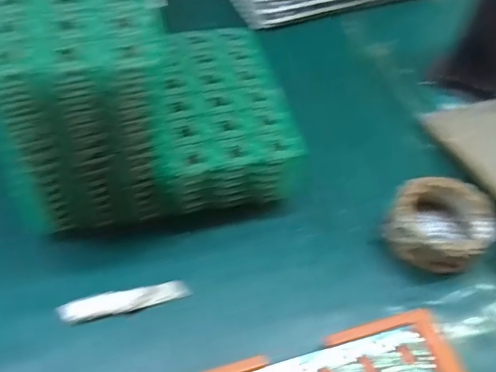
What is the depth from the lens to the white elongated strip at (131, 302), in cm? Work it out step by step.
Edge pixels: (58, 315), (188, 288)
True span across the line of sight: about 11.7 cm
Apparent span = sqrt((188 - 58)^2 + (315 - 288)^2) = 133 px
Focal length: about 450 px
Depth = focal length * true span / apparent span = 450 * 11.7 / 133 = 39.6 cm
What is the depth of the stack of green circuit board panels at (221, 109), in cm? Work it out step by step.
Edge pixels: (227, 28), (227, 208)
True span across the line of sight: about 18.9 cm
Apparent span = 208 - 28 = 180 px
Depth = focal length * true span / apparent span = 450 * 18.9 / 180 = 47.2 cm
